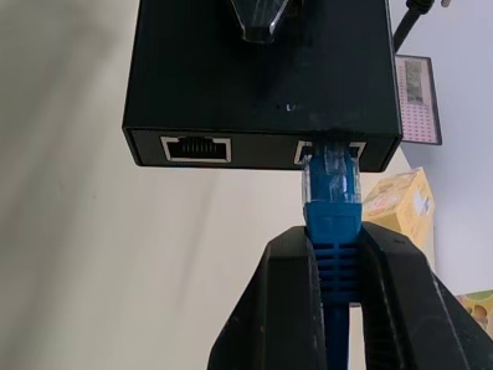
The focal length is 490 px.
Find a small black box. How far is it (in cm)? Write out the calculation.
Pixel: (216, 99)
Edge pixels: (132, 61), (394, 67)
Span in pixels = √((394 - 132)² + (67 - 61)²) = 262 px
Actual span ≈ 5.9 cm
Distance from the camera = focal length × actual span / span in pixels = 490 × 5.9 / 262 = 11.0 cm
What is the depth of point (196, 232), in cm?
27.6
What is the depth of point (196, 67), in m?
0.108
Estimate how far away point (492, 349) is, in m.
0.067
